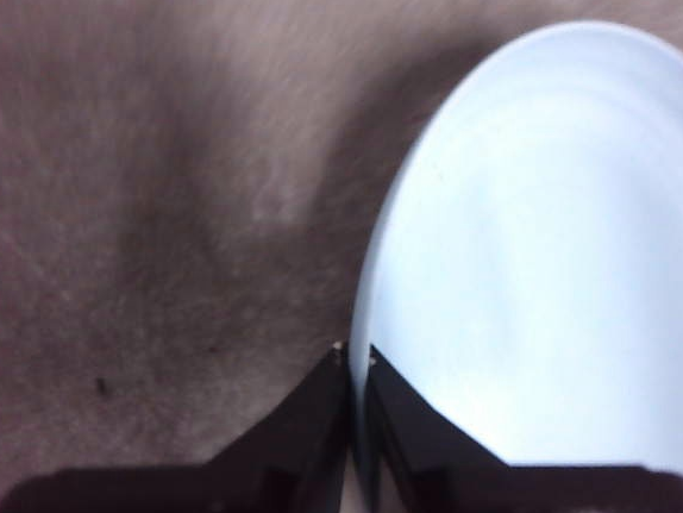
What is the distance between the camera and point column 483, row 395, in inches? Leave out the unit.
6.6

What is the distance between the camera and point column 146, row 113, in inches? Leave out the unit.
6.2

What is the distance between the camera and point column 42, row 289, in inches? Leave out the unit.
5.7

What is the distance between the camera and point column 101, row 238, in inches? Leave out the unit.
5.9

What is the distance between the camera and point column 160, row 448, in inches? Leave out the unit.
5.8

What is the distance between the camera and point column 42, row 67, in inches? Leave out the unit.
5.9

